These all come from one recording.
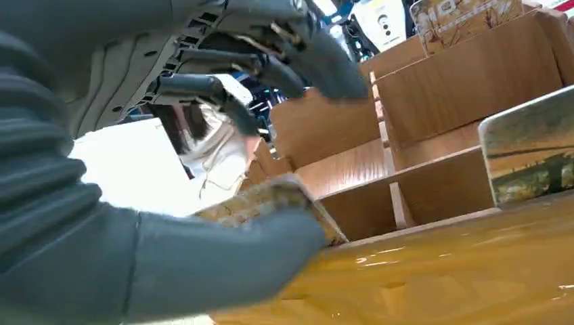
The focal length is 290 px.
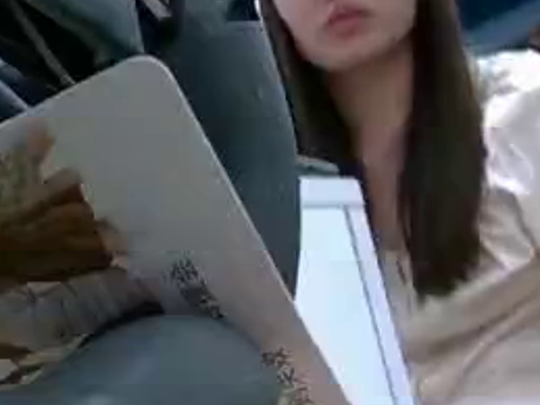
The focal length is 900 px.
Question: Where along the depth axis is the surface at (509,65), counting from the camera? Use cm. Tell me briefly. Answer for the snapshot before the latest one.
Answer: Roughly 17.2 centimeters.

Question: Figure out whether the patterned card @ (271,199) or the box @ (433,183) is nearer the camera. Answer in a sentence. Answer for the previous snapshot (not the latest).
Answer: I'd say the patterned card.

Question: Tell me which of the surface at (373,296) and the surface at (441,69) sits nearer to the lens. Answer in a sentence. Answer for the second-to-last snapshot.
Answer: The surface at (373,296) is nearer the lens.

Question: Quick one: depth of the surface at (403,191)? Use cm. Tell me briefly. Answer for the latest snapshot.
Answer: Roughly 77.5 centimeters from the viewpoint.

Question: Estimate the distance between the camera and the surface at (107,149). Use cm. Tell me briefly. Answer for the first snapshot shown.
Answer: Close to 47.1 centimeters.

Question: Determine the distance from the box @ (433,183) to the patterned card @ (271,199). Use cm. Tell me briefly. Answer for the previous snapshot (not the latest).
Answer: Best guess: 6.9 centimeters.

